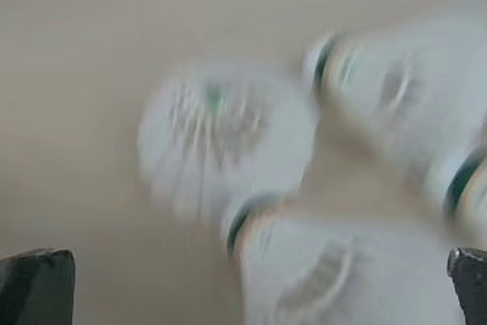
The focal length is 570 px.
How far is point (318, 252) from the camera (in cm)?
18.7
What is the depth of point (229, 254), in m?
0.194
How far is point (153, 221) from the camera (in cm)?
20.9
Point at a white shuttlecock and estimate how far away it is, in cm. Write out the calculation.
Location: (226, 132)
Opposite edges: (142, 170), (311, 98)
Span in the image = √((311 - 142)² + (170 - 98)²) = 184 px
Physical span ≈ 7.2 cm
Depth = focal length · physical span / span in the image = 570 · 7.2 / 184 = 22.3 cm
